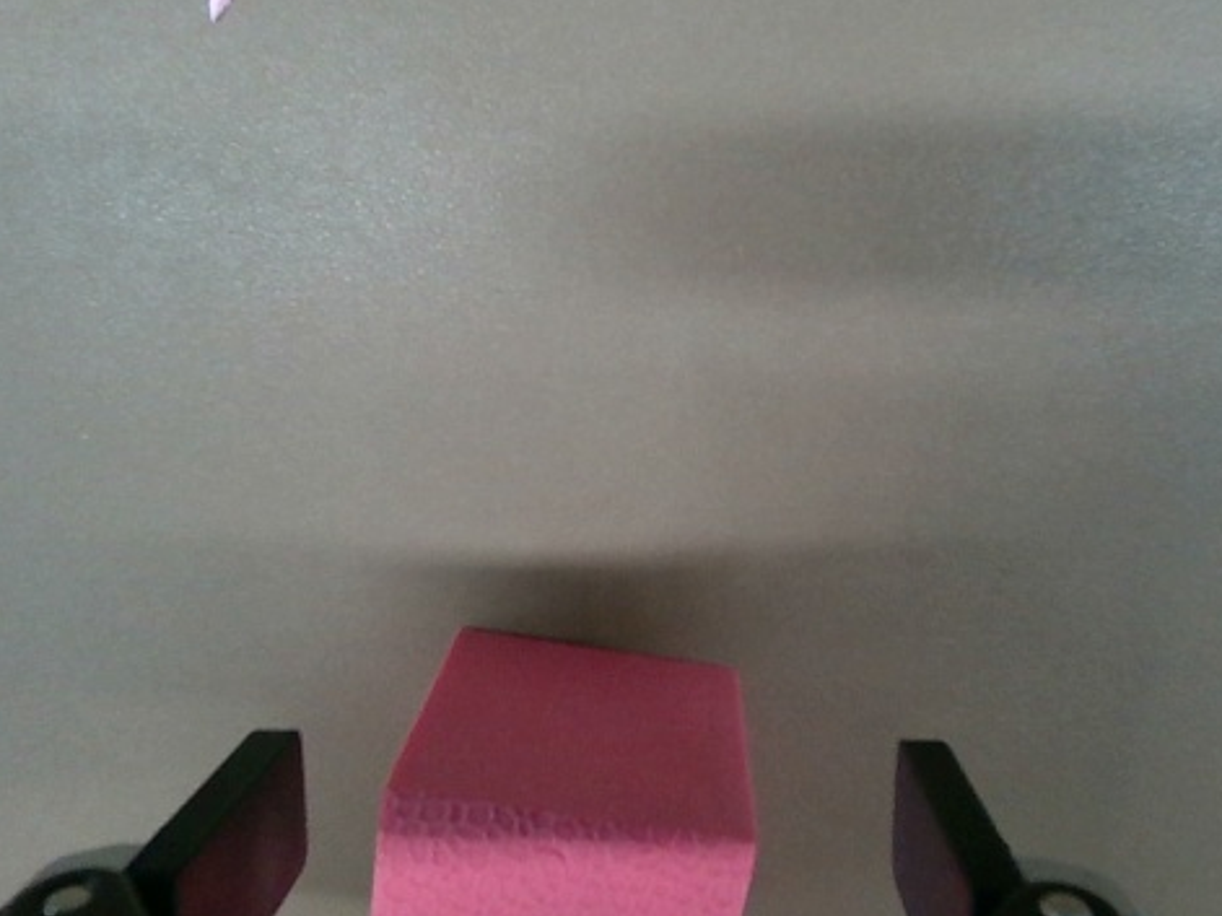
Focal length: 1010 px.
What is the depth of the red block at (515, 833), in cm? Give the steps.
Real size ≈ 5.9 cm
Opposite edges: (380, 821), (752, 856)
Size in the image = sqrt((752 - 380)^2 + (856 - 821)^2) = 374 px
Depth = focal length * real size / size in the image = 1010 * 5.9 / 374 = 15.9 cm
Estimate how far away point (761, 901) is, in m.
0.228
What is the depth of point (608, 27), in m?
0.189
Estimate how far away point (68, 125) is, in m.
0.194
